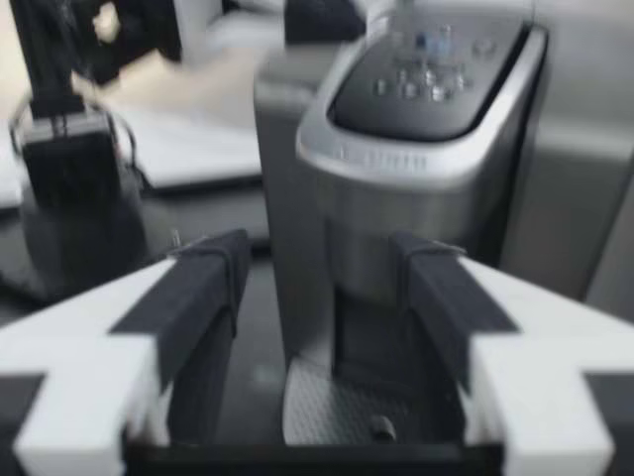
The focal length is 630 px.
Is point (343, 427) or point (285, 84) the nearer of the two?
point (285, 84)

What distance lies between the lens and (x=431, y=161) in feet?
0.99

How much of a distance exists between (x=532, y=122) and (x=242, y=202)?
1.730 ft

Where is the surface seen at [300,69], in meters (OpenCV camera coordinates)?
(-0.009, -0.115, 0.409)

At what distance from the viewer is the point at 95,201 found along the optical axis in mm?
643

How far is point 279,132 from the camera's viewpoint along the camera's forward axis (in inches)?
16.33

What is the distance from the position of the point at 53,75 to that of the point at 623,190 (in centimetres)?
48.6

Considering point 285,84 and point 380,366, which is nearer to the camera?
point 285,84

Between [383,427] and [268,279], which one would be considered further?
[268,279]

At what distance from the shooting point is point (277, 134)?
0.42m

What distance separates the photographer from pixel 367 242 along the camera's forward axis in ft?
1.12

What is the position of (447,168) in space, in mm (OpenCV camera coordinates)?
(63, -37, 298)

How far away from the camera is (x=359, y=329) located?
1.658 ft

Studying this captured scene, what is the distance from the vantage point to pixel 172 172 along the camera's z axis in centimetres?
90.9

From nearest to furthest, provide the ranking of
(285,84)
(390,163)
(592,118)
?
(390,163) < (592,118) < (285,84)

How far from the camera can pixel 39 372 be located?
6.4cm

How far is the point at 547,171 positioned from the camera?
362mm

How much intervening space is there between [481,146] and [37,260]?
1.721 feet

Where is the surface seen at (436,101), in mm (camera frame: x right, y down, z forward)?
(63, -75, 326)

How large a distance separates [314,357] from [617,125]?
30.4 centimetres

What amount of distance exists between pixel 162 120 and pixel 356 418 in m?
0.72

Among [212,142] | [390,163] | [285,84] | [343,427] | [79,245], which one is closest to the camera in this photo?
[390,163]

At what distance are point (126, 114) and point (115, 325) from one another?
1.08 metres
